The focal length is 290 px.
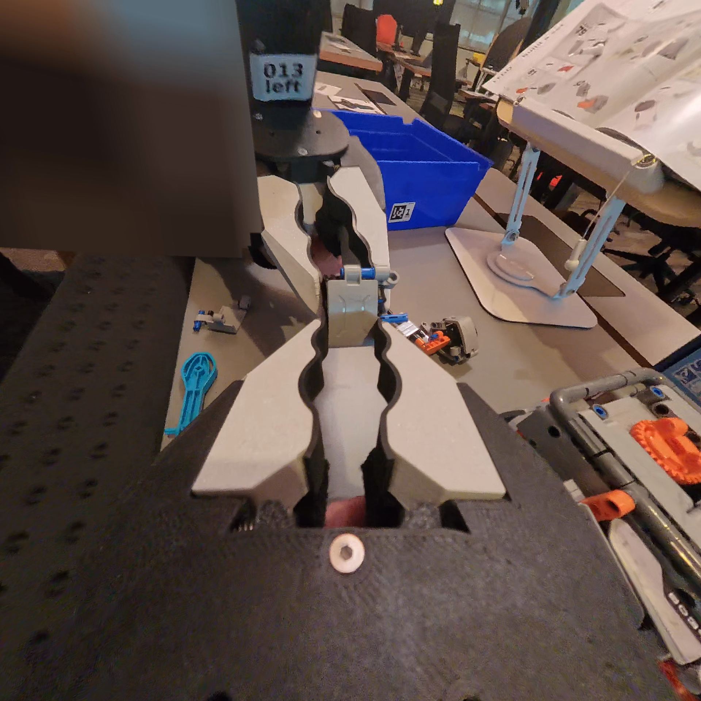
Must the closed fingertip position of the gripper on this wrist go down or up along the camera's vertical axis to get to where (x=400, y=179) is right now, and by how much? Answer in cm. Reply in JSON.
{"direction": "up", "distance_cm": 21.2}

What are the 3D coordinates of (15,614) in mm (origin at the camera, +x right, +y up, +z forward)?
(-149, -117, 131)

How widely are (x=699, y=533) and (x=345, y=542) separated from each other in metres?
0.14

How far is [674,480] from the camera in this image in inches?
5.06

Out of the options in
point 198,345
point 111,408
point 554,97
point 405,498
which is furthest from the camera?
point 554,97

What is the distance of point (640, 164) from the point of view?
0.25m

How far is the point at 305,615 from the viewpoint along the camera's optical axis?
0.04 m

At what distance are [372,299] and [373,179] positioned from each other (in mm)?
99

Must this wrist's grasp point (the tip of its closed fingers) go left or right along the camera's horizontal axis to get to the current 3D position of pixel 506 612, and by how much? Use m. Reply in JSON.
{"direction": "right", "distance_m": 0.022}

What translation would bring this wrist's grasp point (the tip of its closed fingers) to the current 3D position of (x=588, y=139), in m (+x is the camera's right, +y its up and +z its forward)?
(0.224, 0.184, 0.124)

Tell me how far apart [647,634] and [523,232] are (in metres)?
0.59

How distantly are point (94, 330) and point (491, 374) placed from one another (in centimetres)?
35.7

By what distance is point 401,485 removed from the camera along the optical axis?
72mm

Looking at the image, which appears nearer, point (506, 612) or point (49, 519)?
point (506, 612)

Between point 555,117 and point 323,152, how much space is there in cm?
28.9

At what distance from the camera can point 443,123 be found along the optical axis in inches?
89.12

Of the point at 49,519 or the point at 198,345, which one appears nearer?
the point at 49,519

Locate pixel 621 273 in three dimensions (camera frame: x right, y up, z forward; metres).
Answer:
(0.468, 0.133, 0.508)

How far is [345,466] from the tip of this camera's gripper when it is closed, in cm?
12.0

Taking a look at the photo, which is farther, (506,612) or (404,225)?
(404,225)

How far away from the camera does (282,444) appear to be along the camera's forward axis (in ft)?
0.24

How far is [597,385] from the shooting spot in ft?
0.50

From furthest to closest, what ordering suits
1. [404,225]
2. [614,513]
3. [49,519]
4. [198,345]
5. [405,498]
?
[404,225]
[198,345]
[49,519]
[614,513]
[405,498]

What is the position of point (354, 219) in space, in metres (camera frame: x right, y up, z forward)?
(0.002, 0.078, 0.175)

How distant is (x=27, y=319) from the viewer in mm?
263

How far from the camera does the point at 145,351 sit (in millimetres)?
231

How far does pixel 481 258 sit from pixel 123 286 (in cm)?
45.3
